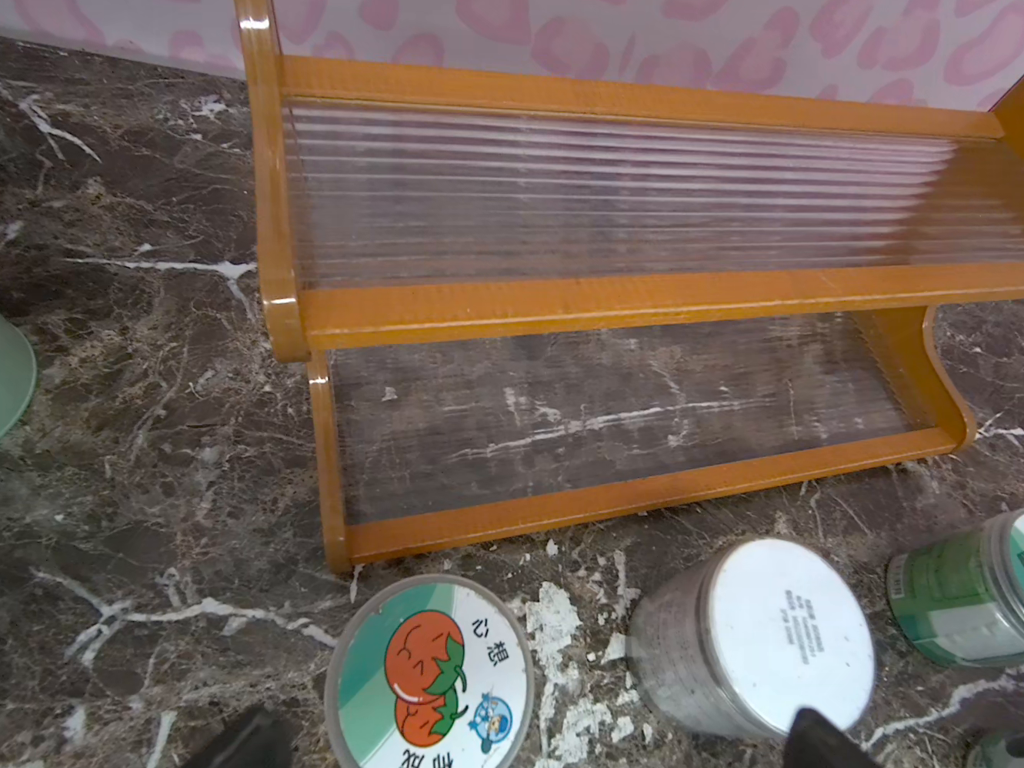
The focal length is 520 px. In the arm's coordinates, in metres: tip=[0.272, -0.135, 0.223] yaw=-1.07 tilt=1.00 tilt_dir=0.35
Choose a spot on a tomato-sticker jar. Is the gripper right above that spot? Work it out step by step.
Tomato-sticker jar: pixel (429, 693)
Spot straight below the gripper: (459, 743)
Gap right in the image: about -0.013 m
Gap up in the image: about 0.016 m
Image right, in the arm's axes = (cos(yaw), sin(yaw)) = (cos(-1.07), sin(-1.07)) = (0.480, -0.877)
Image up, in the arm's axes = (-sin(yaw), cos(yaw)) = (0.877, 0.480)
Move = gap right * image right + gap up * image up = -0.013 * (0.480, -0.877) + 0.016 * (0.877, 0.480) = (0.008, 0.019) m
Target = tip + move = (0.272, -0.135) + (0.008, 0.019) = (0.280, -0.116) m
Length of the move = sqrt(0.008^2 + 0.019^2) = 0.021 m
Lined up (within 0.02 m)? 0.021 >= 0.02, so no
